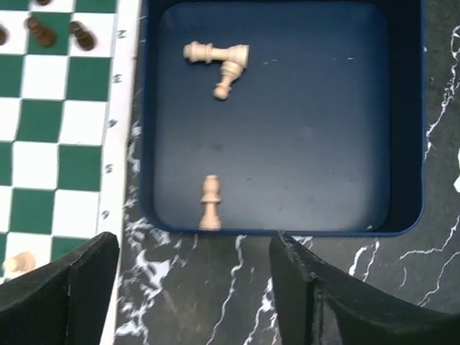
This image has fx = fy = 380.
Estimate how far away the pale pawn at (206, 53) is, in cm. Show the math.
Physical size ≈ 5.0 cm
Edge pixels: (183, 52), (248, 56)
Size in pixels = √((248 − 183)² + (56 − 52)²) = 65 px
Depth = focal length × physical size ÷ size in pixels = 380 × 5.0 ÷ 65 = 29.2 cm
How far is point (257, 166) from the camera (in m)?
0.298
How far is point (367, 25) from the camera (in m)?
0.299
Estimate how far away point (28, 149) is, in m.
0.308
